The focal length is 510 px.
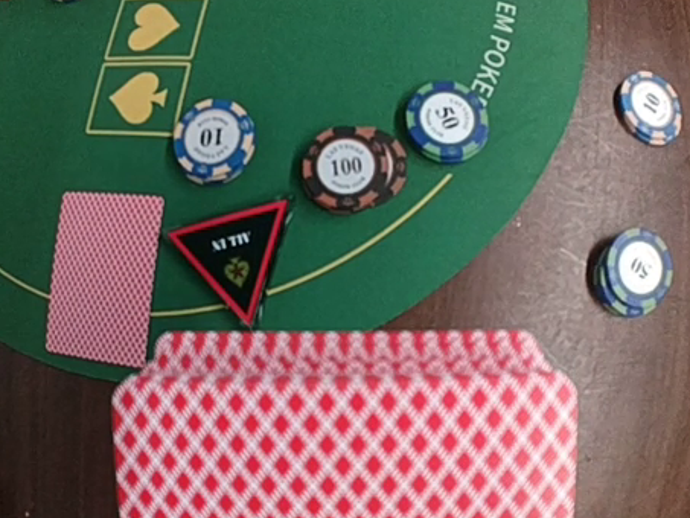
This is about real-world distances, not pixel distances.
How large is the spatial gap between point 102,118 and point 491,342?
0.839 feet

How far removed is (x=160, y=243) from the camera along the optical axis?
249mm

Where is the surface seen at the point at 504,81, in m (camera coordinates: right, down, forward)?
(0.083, -0.094, 0.249)

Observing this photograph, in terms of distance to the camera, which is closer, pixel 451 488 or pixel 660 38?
pixel 451 488

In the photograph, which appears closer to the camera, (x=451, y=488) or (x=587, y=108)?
(x=451, y=488)

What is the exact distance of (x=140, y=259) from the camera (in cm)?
24.8

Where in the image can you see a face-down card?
(105, 278)

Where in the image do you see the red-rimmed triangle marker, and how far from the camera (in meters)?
[232,252], 0.236 meters

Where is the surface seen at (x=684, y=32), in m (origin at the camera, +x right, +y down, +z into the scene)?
(0.209, -0.145, 0.251)

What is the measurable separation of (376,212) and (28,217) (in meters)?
0.195

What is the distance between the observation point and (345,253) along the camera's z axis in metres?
0.245

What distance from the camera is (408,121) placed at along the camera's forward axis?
0.784ft

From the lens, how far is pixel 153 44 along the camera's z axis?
0.259 m

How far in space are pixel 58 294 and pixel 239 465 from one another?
236 millimetres

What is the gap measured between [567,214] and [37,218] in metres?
0.286

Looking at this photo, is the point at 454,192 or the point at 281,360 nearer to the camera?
the point at 281,360

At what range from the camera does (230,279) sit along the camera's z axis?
0.235 metres

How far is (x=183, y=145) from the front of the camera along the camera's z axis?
23.9 cm

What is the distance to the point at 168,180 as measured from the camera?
0.825 ft
